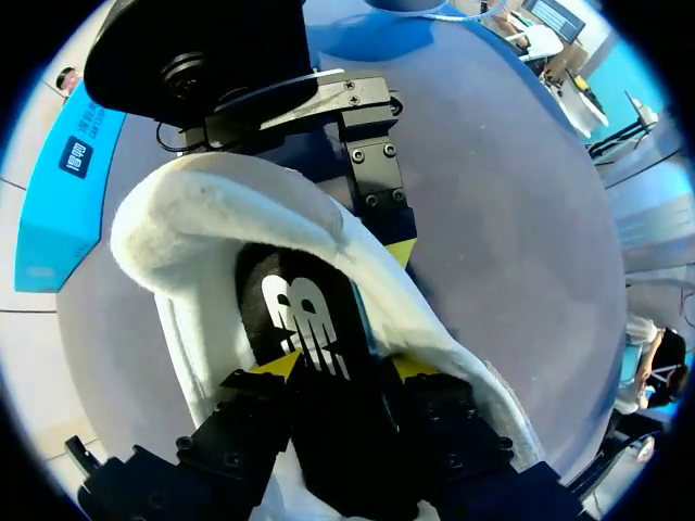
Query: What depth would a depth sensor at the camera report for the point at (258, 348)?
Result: The distance from the camera to the point at (258, 348) comes out to 10.3 centimetres.
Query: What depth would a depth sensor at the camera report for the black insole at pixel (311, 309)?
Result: The distance from the camera to the black insole at pixel (311, 309) comes out to 10.2 centimetres.
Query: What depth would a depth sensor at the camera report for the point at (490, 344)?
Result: The distance from the camera to the point at (490, 344) comes out to 13.4 centimetres.
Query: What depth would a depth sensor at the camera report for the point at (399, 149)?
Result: The distance from the camera to the point at (399, 149) comes out to 14.9 centimetres.
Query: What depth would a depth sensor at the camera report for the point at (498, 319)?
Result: The distance from the camera to the point at (498, 319) comes out to 13.5 centimetres.
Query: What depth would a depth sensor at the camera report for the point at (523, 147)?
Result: The distance from the camera to the point at (523, 147) comes out to 14.7 centimetres.
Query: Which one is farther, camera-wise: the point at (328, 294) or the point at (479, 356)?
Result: Between the point at (328, 294) and the point at (479, 356), the more distant from the lens is the point at (479, 356).
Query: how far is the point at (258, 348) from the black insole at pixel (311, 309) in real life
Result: The direct distance between the black insole at pixel (311, 309) and the point at (258, 348) works out to 3.5 centimetres.
